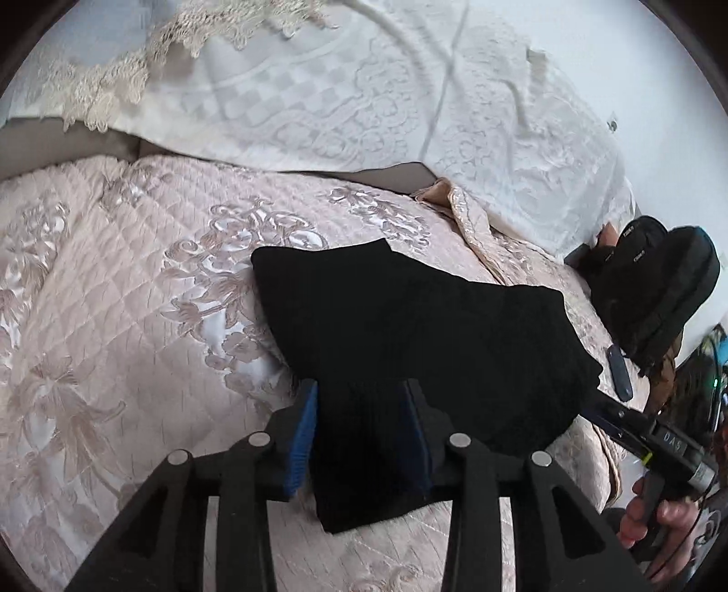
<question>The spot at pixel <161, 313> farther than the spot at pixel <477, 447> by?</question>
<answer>approx. 3.3 inches</answer>
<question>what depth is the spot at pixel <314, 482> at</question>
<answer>approx. 4.7 inches</answer>
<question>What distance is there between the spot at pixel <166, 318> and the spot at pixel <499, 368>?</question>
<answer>approx. 10.5 inches</answer>
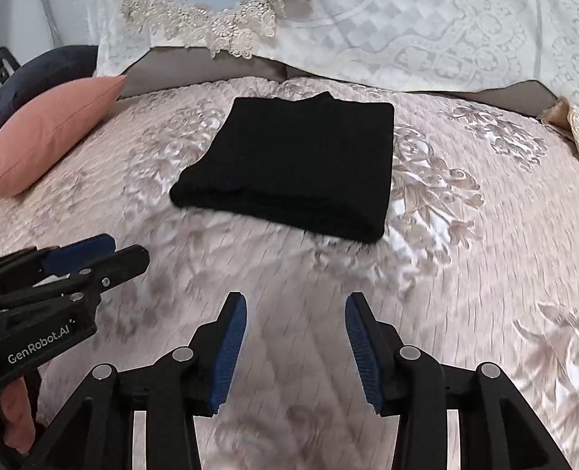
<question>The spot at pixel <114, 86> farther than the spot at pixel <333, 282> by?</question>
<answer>approx. 11.7 inches</answer>
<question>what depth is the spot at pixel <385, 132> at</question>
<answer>approx. 10.3 inches</answer>
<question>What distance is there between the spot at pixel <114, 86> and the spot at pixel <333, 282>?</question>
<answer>approx. 25.2 inches</answer>
